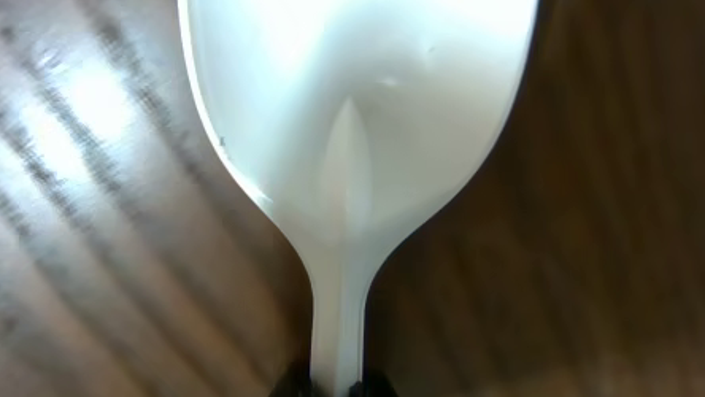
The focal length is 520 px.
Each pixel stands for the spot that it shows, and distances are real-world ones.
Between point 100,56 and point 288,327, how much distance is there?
51 millimetres

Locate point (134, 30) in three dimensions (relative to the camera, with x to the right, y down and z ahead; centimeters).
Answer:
(-2.8, -2.2, 6.6)

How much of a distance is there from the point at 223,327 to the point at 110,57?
47 millimetres

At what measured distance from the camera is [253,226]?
0.259 feet

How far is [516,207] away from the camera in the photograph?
0.079 meters

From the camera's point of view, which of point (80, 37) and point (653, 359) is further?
point (653, 359)

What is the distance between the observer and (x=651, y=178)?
0.078 metres

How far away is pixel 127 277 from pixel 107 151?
0.072 ft

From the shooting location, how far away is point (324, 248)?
0.261 ft

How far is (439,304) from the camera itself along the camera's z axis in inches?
3.42

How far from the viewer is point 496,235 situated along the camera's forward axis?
0.081 meters

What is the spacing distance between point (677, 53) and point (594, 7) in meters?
0.014

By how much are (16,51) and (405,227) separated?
5.9cm

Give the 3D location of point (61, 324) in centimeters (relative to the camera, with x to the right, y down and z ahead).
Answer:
(-5.1, 2.2, 8.6)

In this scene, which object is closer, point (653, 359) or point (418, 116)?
point (418, 116)

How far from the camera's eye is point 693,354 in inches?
3.70

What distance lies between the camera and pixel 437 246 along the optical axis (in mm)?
82

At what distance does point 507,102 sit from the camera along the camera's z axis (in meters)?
0.071

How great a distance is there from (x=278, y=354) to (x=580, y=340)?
0.053 metres

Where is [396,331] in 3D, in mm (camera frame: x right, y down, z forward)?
(7, 23, 89)
